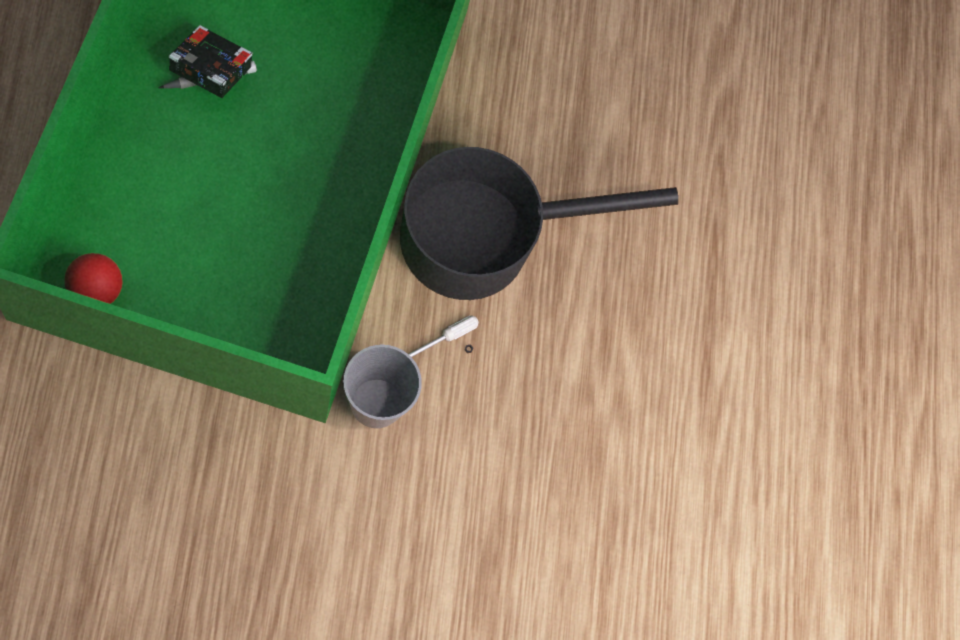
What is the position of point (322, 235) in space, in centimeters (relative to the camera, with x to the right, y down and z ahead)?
(-19.8, -10.6, 183.0)

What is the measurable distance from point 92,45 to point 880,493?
3.611ft

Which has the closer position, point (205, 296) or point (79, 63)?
point (79, 63)

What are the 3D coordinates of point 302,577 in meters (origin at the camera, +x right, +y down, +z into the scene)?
(-0.207, 0.300, 1.699)

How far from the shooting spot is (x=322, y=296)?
1805 mm

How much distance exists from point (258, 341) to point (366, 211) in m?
0.22

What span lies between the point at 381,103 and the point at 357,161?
89 millimetres

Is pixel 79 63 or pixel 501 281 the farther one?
pixel 501 281

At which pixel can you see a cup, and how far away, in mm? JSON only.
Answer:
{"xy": [381, 385], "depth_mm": 1780}

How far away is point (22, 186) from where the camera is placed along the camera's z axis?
1.62m

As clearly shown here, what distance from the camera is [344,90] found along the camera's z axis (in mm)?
1897

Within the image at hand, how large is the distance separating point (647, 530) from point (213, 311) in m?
0.59

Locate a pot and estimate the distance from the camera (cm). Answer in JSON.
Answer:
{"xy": [487, 220], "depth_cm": 186.7}

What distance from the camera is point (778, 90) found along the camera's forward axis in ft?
6.54

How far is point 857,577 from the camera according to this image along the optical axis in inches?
70.63

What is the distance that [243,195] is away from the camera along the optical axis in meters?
1.83

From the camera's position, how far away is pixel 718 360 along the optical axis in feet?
6.09

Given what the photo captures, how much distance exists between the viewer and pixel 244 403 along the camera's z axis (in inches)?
69.01

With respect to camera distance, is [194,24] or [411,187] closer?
[411,187]
